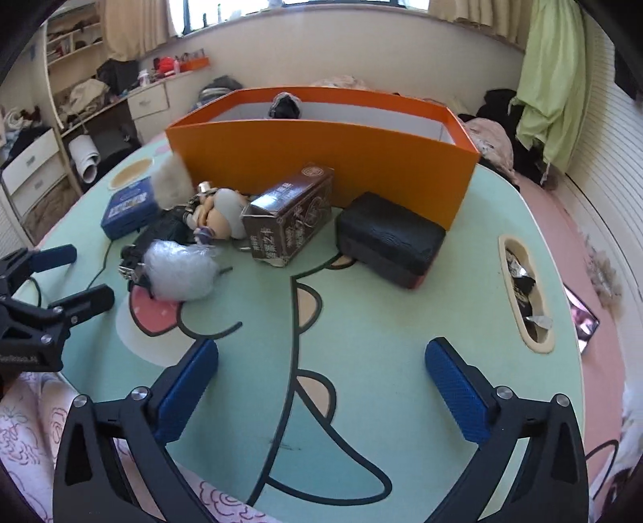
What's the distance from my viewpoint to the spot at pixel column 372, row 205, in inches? 5.5 inches
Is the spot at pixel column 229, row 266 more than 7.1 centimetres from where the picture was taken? Yes
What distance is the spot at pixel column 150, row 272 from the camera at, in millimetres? 111 millimetres
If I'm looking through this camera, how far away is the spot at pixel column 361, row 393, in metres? 0.100 metres
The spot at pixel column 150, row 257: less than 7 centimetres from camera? No
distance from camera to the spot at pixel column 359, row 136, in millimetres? 129 millimetres
